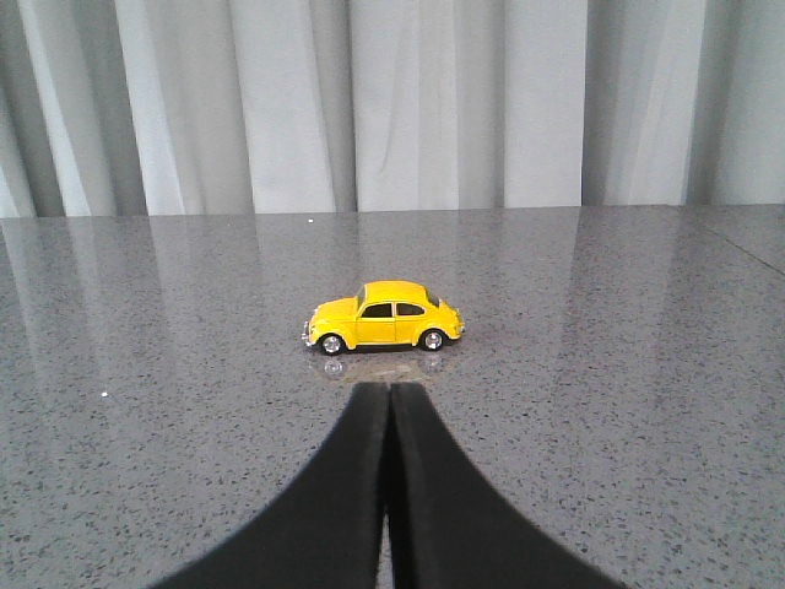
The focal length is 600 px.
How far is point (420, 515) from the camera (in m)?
0.07
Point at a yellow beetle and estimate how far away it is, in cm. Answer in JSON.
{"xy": [390, 312], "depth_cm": 40.8}
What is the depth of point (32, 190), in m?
0.77
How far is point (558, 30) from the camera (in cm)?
67.2
